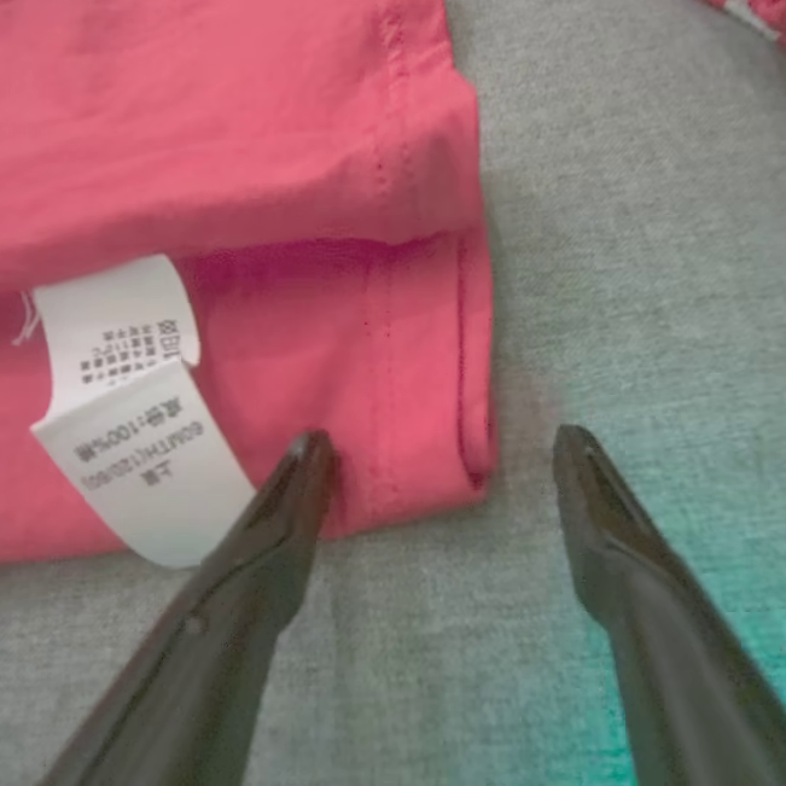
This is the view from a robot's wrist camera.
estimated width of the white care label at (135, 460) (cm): 2.5
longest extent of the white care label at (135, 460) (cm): 5.6
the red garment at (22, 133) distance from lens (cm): 17.1
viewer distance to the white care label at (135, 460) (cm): 9.2
